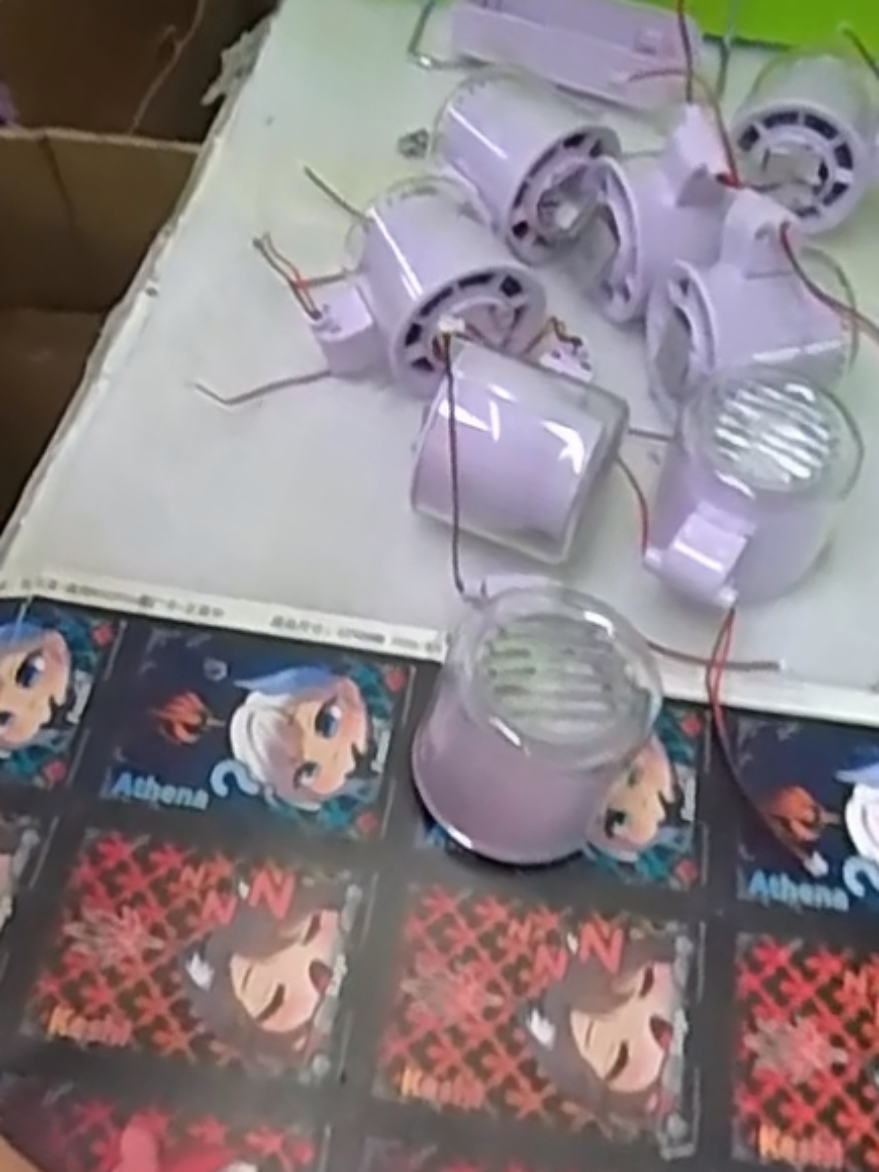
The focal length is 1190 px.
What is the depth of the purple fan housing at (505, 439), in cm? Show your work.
Edges: (434, 394), (613, 463)
Actual size ≈ 6.3 cm
Apparent size = √((613 − 434)² + (463 − 394)²) = 192 px
Depth = focal length × actual size / apparent size = 1190 × 6.3 / 192 = 39.0 cm
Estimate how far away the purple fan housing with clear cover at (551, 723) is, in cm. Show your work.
Edges: (587, 595), (481, 857)
Actual size ≈ 7.9 cm
Apparent size = √((587 − 481)² + (857 − 595)²) = 283 px
Depth = focal length × actual size / apparent size = 1190 × 7.9 / 283 = 33.2 cm
